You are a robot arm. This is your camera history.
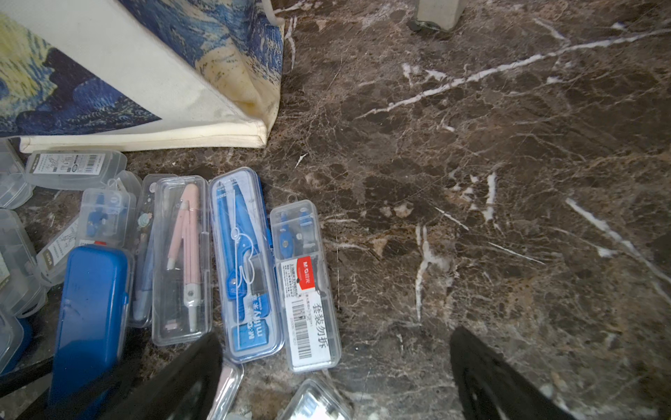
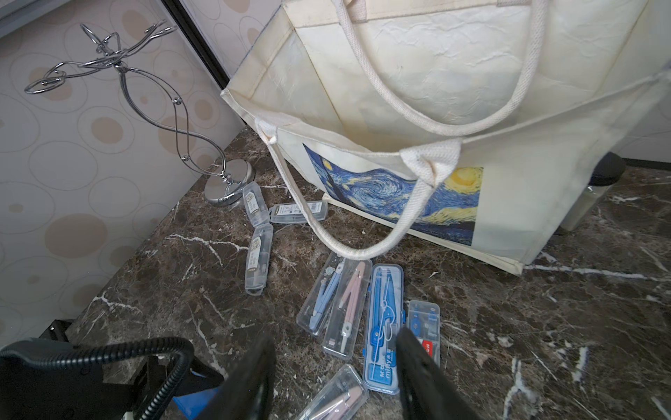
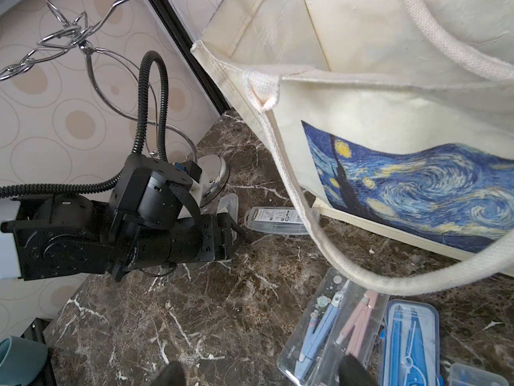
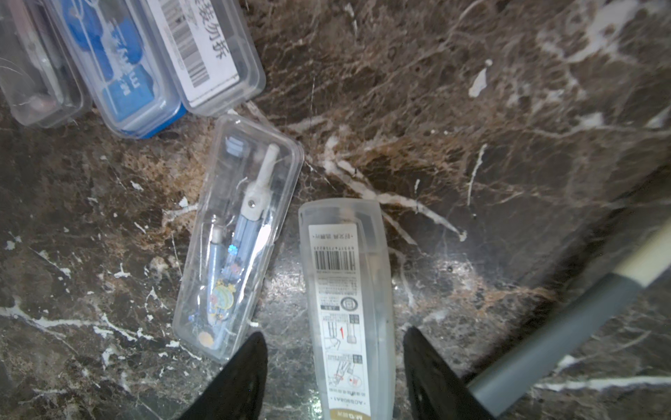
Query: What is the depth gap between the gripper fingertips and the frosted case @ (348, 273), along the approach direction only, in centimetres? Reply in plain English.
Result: 2.7 cm ahead.
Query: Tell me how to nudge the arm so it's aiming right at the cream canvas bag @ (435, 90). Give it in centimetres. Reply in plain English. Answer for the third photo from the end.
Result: I'd say 12.9 cm to the right and 7.9 cm up.
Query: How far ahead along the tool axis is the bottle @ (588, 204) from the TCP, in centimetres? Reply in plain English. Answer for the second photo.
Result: Approximately 20.4 cm.
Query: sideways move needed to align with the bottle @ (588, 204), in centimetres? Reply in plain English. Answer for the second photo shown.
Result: Roughly 31.6 cm to the right.
